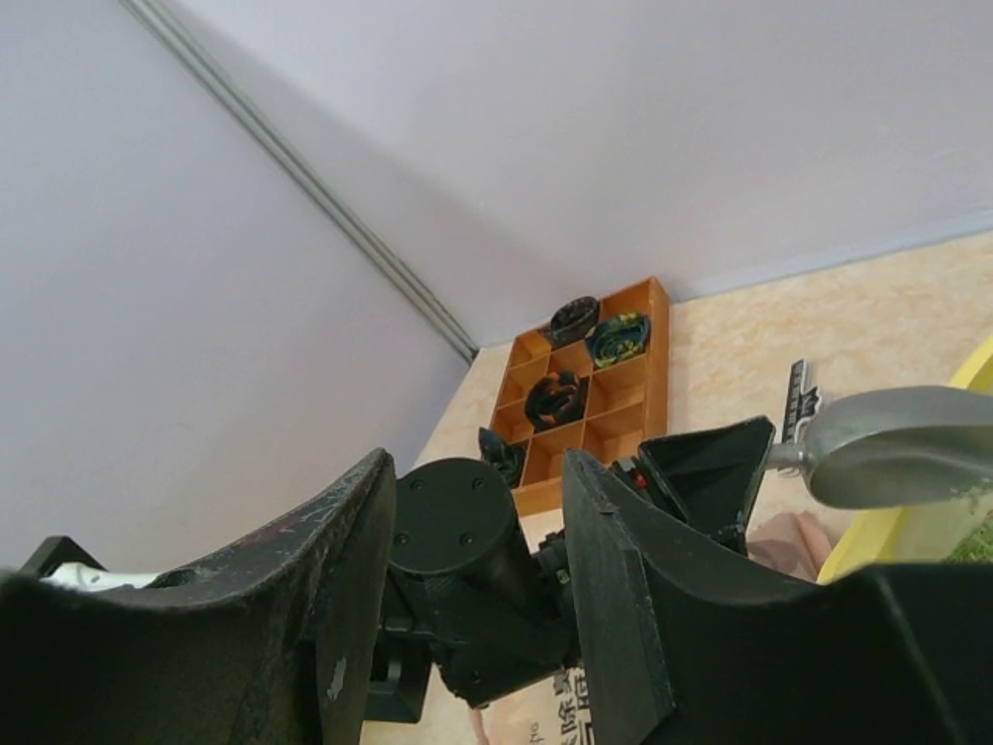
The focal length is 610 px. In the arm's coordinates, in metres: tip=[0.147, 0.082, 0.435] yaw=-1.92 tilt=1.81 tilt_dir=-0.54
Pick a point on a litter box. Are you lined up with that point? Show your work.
Litter box: pixel (902, 534)
Where the gripper would land, going straight down: below the image
Offset right in the image: about 0.100 m
Offset up in the image: about 0.163 m
Image right, in the arm's axes = (cos(yaw), sin(yaw)) = (cos(-1.92), sin(-1.92)) = (-0.342, -0.940)
Image up, in the arm's axes = (-sin(yaw), cos(yaw)) = (0.940, -0.342)
Move = offset right * image right + offset up * image up = 0.100 * (-0.342, -0.940) + 0.163 * (0.940, -0.342) = (0.119, -0.150) m
Goal = tip + move = (0.147, 0.082) + (0.119, -0.150) = (0.266, -0.068) m
Length of the move = sqrt(0.119^2 + (-0.150)^2) = 0.191 m
Lined up (within 0.02 m)? 0.191 >= 0.02, so no
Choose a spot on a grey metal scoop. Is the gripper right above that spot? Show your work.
Grey metal scoop: pixel (897, 446)
Where the gripper would land, going straight down: below the image
Offset right in the image: about 0.111 m
Offset up in the image: about 0.121 m
Image right, in the arm's axes = (cos(yaw), sin(yaw)) = (cos(-1.92), sin(-1.92)) = (-0.342, -0.940)
Image up, in the arm's axes = (-sin(yaw), cos(yaw)) = (0.940, -0.342)
Move = offset right * image right + offset up * image up = 0.111 * (-0.342, -0.940) + 0.121 * (0.940, -0.342) = (0.076, -0.146) m
Goal = tip + move = (0.147, 0.082) + (0.076, -0.146) = (0.223, -0.064) m
Length of the move = sqrt(0.076^2 + (-0.146)^2) = 0.165 m
Lined up (within 0.02 m)? 0.165 >= 0.02, so no
